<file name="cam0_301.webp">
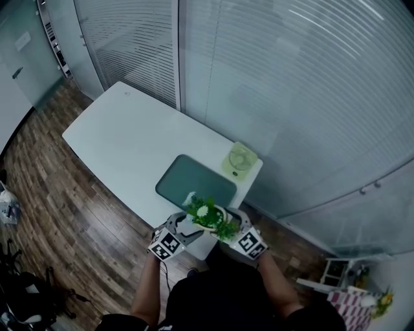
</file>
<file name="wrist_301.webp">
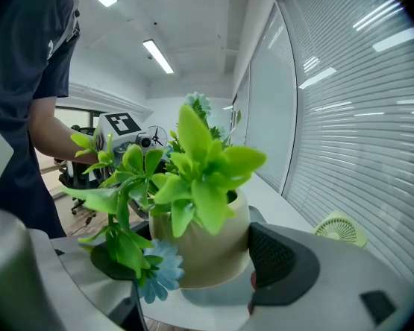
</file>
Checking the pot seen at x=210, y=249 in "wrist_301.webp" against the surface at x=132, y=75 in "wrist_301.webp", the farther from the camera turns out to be the surface at x=132, y=75 in "wrist_301.webp".
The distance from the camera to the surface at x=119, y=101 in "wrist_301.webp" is 6.9 ft.
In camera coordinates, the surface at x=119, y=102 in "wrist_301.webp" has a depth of 6.9 ft.
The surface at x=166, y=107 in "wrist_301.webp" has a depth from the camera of 10.4 ft.
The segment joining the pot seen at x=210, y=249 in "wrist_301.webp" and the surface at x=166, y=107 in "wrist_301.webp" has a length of 12.6 ft.
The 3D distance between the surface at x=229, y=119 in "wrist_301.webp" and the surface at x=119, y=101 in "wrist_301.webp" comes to 9.7 ft.
